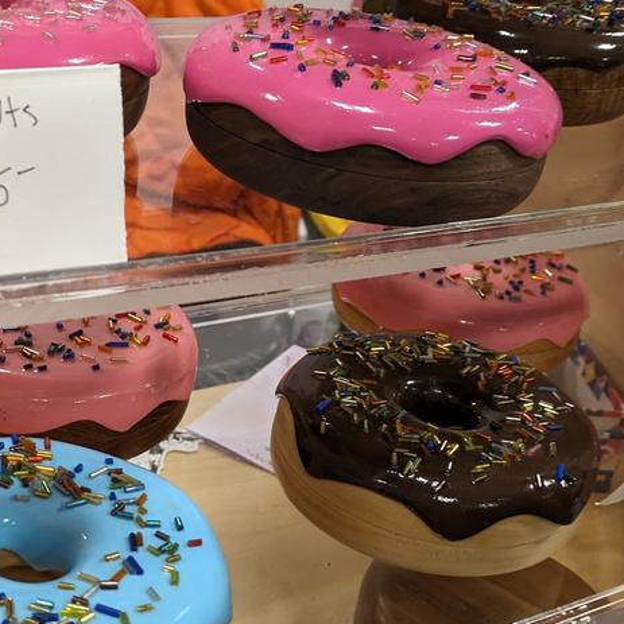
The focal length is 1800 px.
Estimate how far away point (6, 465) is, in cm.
59.9
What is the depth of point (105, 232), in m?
0.479
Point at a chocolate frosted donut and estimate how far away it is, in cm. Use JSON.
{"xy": [431, 453], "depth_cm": 63.3}
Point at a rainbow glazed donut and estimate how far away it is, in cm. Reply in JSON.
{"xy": [18, 608], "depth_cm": 52.1}
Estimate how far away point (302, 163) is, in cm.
56.9
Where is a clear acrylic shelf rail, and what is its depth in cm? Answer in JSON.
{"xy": [569, 209], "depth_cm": 60.1}
